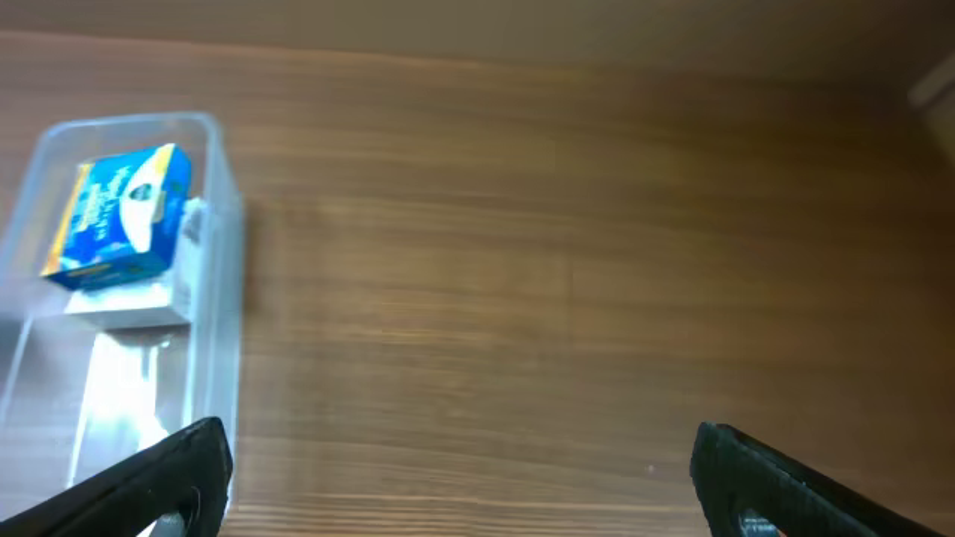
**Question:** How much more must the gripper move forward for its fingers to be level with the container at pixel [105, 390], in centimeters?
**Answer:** approximately 22.3 cm

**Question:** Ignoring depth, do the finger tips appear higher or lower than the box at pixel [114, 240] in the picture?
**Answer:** lower

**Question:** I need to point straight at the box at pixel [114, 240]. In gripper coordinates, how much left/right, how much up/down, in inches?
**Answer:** 10.2 in left, 2.2 in down

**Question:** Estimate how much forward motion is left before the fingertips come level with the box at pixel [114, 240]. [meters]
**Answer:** approximately 0.247 m

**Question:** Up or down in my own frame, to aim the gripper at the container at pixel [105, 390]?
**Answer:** down

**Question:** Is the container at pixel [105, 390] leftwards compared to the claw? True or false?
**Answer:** true

